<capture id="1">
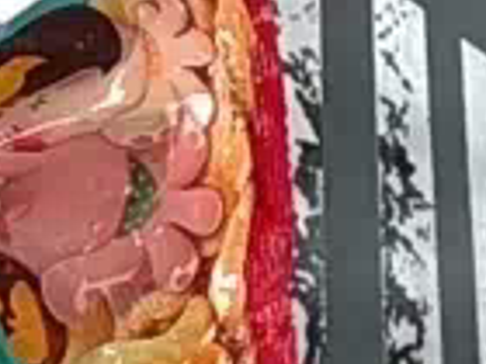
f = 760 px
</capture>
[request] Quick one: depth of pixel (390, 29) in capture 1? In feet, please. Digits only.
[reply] 8.7
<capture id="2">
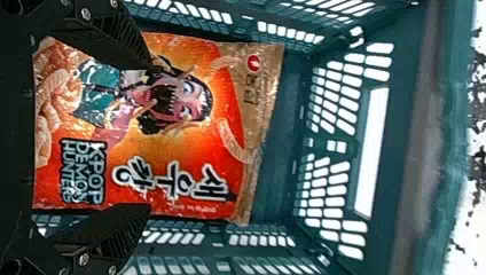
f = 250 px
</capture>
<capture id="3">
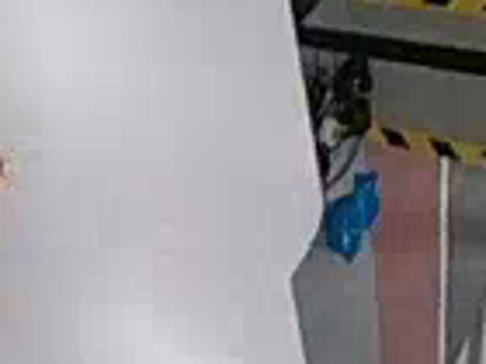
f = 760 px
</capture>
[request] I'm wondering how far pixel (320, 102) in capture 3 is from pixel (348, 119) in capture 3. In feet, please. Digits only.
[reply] 0.6
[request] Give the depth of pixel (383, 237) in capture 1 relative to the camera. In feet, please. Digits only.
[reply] 8.0
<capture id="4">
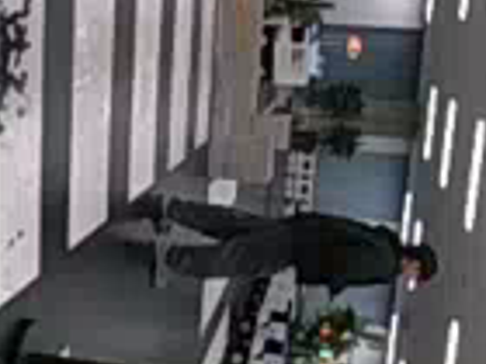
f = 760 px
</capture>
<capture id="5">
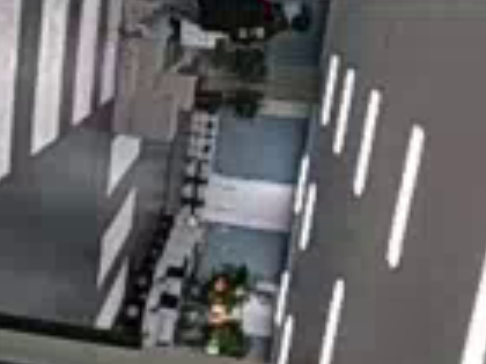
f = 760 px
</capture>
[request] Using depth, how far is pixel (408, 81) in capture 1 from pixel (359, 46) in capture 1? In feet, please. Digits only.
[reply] 1.1
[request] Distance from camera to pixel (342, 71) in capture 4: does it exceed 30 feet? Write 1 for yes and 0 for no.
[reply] 1
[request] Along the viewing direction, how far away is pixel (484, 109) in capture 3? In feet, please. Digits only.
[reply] 8.5
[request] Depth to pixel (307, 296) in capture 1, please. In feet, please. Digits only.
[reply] 6.8
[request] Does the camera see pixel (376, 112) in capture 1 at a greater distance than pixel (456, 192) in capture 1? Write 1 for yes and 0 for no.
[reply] 0
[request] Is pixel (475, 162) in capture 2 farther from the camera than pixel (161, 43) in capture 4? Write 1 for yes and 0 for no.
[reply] 0
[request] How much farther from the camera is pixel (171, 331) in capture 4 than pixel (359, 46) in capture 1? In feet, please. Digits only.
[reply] 10.9
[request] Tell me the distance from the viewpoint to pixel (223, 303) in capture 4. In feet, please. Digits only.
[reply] 28.2
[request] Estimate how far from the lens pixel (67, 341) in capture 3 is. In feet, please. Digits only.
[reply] 1.6
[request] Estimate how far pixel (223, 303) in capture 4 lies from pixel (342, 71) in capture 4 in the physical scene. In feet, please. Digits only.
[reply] 17.0
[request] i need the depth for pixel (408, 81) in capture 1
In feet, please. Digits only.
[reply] 8.9
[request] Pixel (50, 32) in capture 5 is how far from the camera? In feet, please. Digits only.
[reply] 13.6
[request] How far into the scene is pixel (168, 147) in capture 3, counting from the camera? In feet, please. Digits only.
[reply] 1.7
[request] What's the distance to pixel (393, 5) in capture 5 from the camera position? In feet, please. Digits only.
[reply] 28.6
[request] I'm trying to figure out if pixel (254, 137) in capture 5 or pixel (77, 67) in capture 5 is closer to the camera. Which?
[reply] pixel (77, 67) in capture 5
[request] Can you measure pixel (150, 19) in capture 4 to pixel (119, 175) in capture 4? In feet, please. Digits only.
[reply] 3.1
